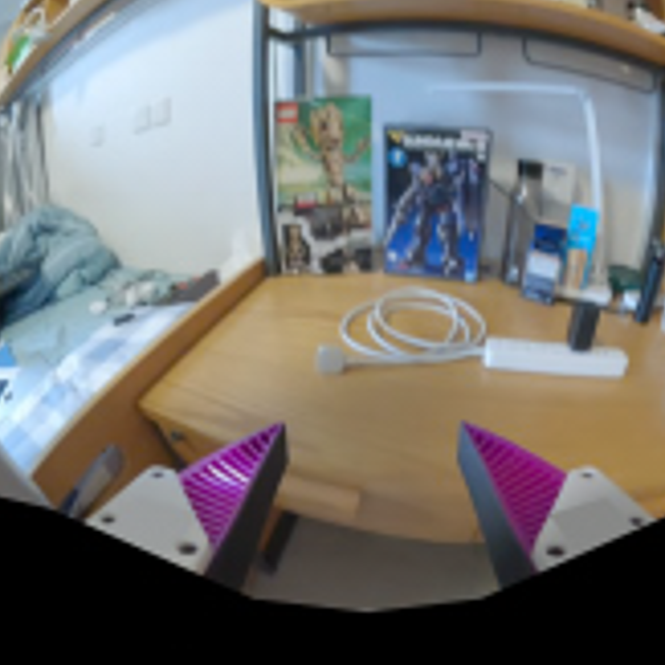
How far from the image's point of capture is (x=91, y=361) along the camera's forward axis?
0.57 meters

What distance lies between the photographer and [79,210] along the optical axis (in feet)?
4.05

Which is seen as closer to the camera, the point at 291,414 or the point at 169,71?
the point at 291,414

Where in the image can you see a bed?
(55, 303)

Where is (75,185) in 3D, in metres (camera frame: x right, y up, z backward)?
(-1.183, 0.596, -1.174)

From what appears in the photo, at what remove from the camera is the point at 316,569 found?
0.90 metres

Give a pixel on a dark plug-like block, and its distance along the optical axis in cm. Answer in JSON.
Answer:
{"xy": [589, 320], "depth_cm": 38.1}

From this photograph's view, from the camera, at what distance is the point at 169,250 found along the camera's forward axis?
114.3 cm

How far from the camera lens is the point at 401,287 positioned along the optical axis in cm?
67.0

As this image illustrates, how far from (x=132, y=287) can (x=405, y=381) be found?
921mm

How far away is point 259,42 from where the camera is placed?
1.587 ft

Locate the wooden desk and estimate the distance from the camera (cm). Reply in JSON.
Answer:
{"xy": [320, 426], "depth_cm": 40.1}

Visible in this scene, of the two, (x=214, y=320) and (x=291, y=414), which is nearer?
(x=291, y=414)

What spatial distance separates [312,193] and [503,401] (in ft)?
1.67

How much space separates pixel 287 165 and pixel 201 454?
0.53 metres

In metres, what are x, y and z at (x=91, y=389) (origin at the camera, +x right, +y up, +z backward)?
(-0.400, -0.107, -0.483)

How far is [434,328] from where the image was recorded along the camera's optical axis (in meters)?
0.55

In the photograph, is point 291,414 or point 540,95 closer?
point 291,414

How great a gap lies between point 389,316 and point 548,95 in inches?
23.68

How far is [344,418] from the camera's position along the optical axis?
1.339 feet
